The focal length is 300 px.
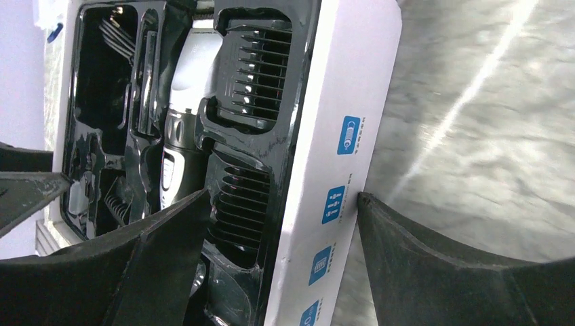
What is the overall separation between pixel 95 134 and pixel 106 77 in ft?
0.143

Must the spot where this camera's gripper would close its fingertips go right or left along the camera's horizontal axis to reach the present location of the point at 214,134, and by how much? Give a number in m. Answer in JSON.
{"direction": "left", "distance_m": 0.030}

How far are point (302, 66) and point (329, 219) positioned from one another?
64 millimetres

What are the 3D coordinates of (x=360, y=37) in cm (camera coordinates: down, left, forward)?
(-4.6, -2.5, 10.9)

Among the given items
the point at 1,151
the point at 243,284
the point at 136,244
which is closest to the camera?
the point at 136,244

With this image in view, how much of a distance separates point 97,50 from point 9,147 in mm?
158

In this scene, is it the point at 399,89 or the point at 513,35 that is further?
the point at 399,89

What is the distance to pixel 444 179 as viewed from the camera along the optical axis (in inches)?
5.04

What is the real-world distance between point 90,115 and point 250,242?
7.02 inches

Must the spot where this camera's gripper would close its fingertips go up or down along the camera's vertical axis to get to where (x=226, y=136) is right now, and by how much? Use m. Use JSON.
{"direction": "up", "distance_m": 0.030}

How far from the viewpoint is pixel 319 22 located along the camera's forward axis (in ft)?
0.321

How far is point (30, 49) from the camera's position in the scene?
0.541 metres

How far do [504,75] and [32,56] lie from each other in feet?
2.405

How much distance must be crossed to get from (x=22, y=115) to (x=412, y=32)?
27.86 inches

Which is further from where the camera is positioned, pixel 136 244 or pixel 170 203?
pixel 170 203

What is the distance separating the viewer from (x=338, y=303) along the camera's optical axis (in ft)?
0.538

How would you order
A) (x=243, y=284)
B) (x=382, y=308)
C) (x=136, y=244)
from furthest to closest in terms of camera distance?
(x=243, y=284) → (x=382, y=308) → (x=136, y=244)

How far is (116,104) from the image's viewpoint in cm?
22.0

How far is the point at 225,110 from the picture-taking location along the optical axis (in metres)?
0.131

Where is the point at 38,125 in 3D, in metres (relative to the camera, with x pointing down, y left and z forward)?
(-0.072, 0.502, 0.574)

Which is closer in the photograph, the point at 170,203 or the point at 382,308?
the point at 382,308

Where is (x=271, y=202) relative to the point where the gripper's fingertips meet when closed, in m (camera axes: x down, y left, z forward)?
(-0.003, 0.003, -0.035)

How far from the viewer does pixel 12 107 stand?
1.774 feet

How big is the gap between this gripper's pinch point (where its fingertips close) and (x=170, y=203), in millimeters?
63

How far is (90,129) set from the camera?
0.730ft

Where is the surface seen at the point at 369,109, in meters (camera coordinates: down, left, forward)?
(-0.023, -0.034, 0.131)

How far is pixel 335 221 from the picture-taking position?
0.134 meters
